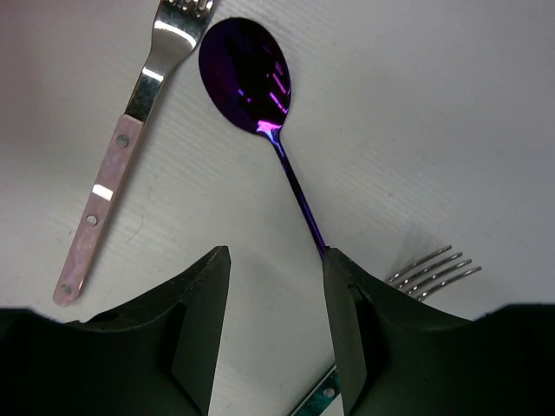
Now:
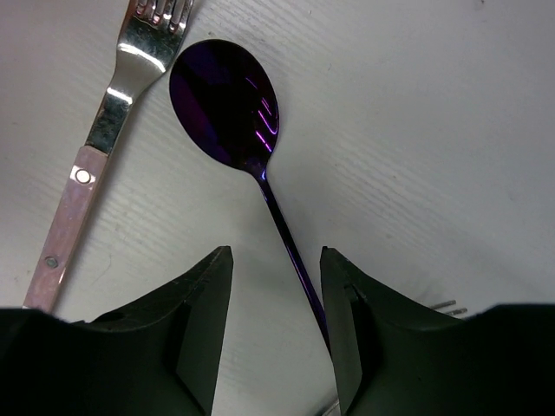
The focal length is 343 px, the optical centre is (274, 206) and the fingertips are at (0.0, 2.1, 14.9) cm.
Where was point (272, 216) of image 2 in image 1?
[286, 176]
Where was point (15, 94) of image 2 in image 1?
[66, 74]
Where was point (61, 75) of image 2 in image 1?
[104, 57]
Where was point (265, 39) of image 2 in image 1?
[278, 20]
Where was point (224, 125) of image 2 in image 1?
[243, 93]
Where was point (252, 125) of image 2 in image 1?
[268, 90]
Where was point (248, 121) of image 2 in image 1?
[265, 88]
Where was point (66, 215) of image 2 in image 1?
[106, 176]
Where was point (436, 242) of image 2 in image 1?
[433, 198]
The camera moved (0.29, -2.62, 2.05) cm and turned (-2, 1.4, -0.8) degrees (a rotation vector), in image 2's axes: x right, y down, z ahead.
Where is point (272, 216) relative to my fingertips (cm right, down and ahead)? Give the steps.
Match in image 1: (286, 176)
Lens distortion: small
Corrected for the turn = (286, 176) rotated by (2, -1.4, 0.8) degrees = (278, 164)
Parallax in y = 164 - 216 = -52 px
Pixels from centre = 164 - 206 = -42 px
Depth = (focal length * move down - pixels from centre * move ahead) / parallax = (343 * (-2.62) - (-42) * 2.05) / (-52) = (-898.66 - (-86.1)) / (-52) = -812.56 / (-52) = 15.6 cm
Right of the camera = (x - centre x) * depth / focal length = (272 - 274) * 15.6 / 343 = -0.1 cm
Down from the camera = (y - centre y) * depth / focal length = (216 - 206) * 15.6 / 343 = 0.5 cm
Offset = (right, down, depth) - fingertips = (-0.1, 0.5, 15.6) - (0.0, 2.1, 14.9) = (-0.1, -1.6, 0.7) cm
Would closing now pinch that exact spot? no
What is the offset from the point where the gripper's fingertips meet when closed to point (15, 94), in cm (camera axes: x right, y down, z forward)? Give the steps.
Match in image 1: (66, 74)
Lens distortion: small
Corrected for the turn = (66, 74) rotated by (2, -1.4, 0.8) degrees = (53, 55)
Parallax in y = 55 - 94 = -39 px
Pixels from centre = 55 - 206 = -151 px
Depth = (focal length * move down - pixels from centre * move ahead) / parallax = (343 * (-2.62) - (-151) * 2.05) / (-39) = (-898.66 - (-309.55)) / (-39) = -589.11 / (-39) = 15.1 cm
Right of the camera ≈ -11.6 cm
Down from the camera ≈ -5.0 cm
Offset = (right, down, depth) - fingertips = (-11.6, -5.0, 15.1) - (0.0, 2.1, 14.9) = (-11.6, -7.1, 0.2) cm
Would closing now pinch that exact spot? no
